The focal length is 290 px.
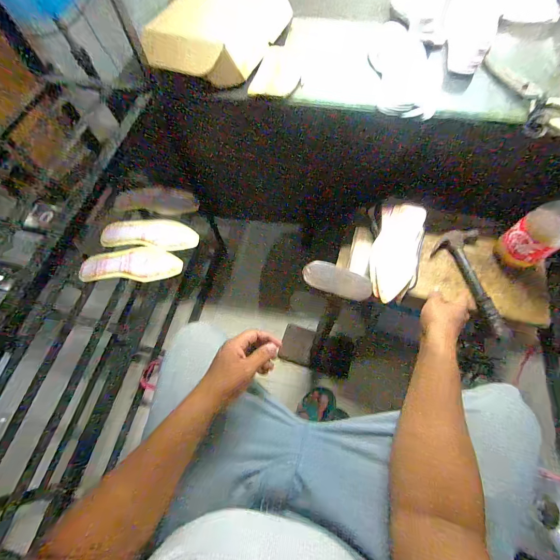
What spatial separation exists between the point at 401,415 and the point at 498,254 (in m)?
0.494

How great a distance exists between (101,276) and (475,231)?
2.901 ft

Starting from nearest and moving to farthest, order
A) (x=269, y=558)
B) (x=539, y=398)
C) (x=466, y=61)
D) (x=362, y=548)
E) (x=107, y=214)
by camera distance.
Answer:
(x=269, y=558) < (x=362, y=548) < (x=466, y=61) < (x=107, y=214) < (x=539, y=398)

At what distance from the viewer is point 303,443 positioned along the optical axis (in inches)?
17.41

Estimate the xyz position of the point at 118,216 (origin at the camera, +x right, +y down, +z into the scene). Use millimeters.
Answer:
(-433, -168, 797)

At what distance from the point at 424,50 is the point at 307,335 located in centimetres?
79.4

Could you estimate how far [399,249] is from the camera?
0.647 m

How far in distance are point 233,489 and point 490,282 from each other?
647 mm

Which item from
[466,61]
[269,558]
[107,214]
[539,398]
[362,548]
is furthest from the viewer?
[539,398]

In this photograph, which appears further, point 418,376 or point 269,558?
point 418,376

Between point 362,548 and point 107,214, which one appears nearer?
point 362,548

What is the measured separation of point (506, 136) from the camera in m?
0.562

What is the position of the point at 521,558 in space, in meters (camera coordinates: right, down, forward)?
(0.530, 0.611, 0.614)

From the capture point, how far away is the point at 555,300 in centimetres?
83.6

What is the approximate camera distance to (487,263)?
0.671m

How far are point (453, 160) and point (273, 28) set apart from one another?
0.491 meters

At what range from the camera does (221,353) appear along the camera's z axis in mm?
421

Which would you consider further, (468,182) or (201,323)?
(201,323)

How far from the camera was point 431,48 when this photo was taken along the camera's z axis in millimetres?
643

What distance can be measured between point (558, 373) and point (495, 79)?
2.600ft

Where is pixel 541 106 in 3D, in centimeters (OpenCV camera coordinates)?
(47.5, -31.3, 52.1)

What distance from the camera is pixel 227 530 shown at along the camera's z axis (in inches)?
13.26

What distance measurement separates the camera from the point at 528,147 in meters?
0.541
